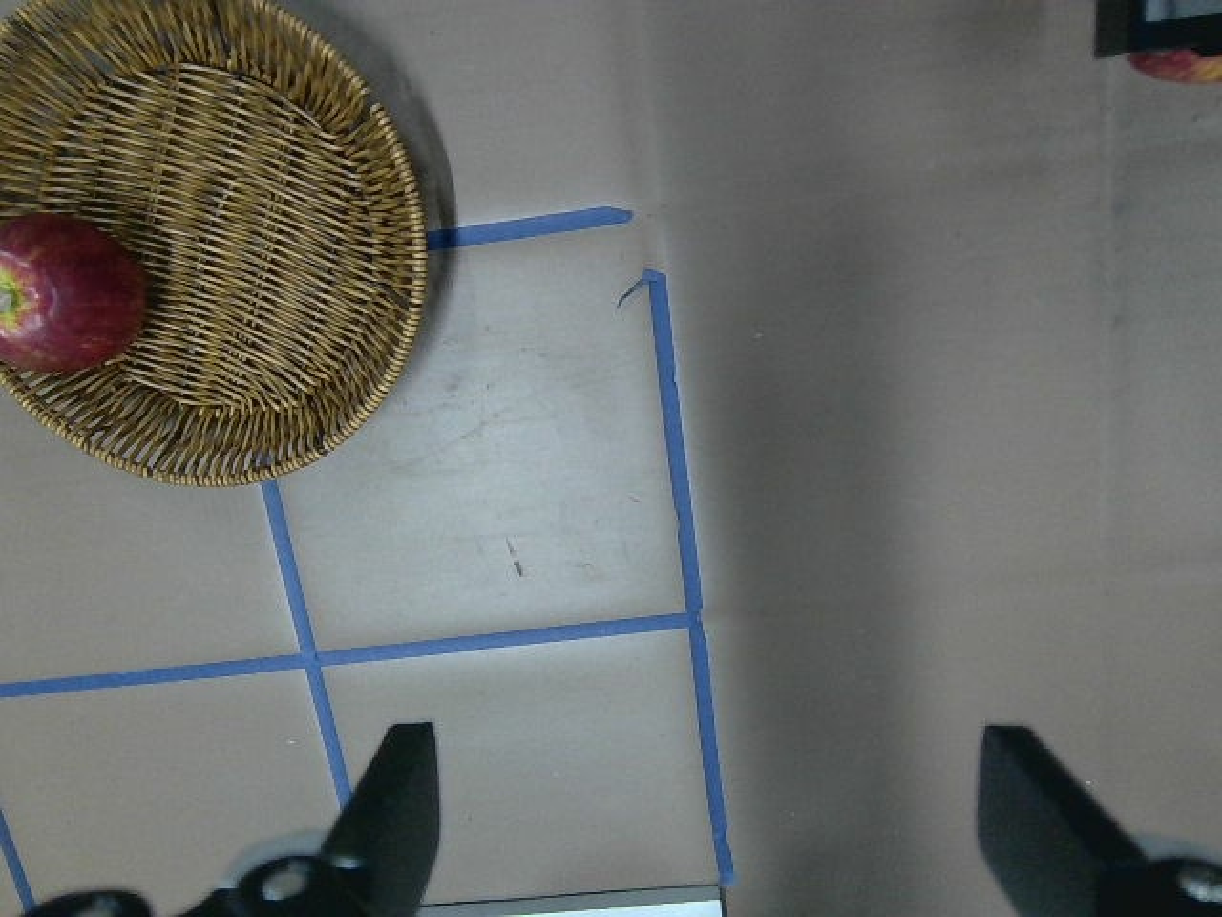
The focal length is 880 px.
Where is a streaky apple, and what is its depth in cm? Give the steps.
Location: (73, 287)
Edge pixels: (73, 216), (73, 369)
Apparent size = 369 - 216 = 153 px
True size: about 7.5 cm
Depth = focal length * true size / apparent size = 880 * 7.5 / 153 = 43.1 cm
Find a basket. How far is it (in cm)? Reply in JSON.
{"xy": [201, 128], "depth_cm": 45.5}
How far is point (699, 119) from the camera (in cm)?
45.4
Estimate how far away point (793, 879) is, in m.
0.569
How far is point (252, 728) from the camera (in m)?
0.551
